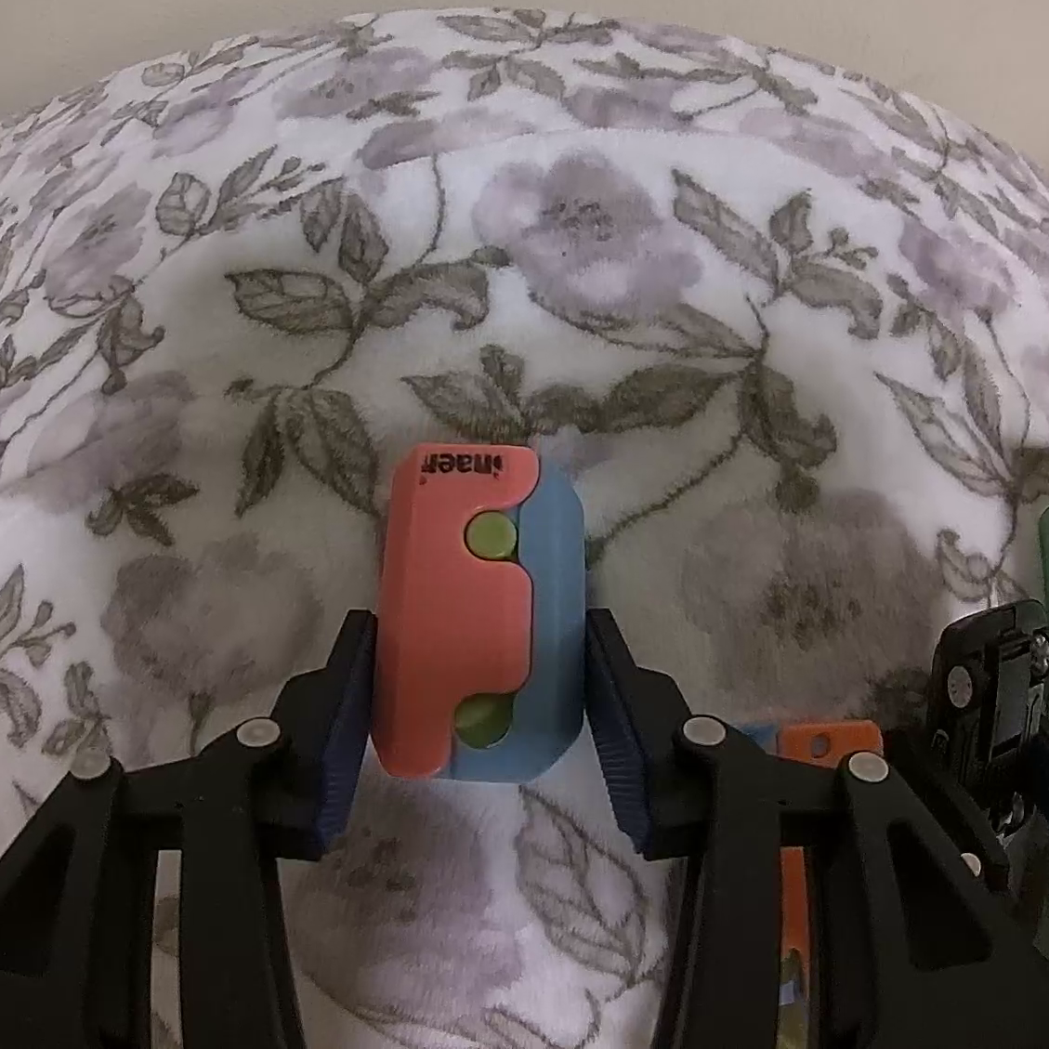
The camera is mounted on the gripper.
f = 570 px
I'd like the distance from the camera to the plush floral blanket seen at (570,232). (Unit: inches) 6.4 in
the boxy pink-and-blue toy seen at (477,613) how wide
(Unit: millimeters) 42 mm
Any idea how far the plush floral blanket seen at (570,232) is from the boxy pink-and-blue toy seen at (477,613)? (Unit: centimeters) 12.0 cm
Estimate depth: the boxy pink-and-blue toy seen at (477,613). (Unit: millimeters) 109 mm
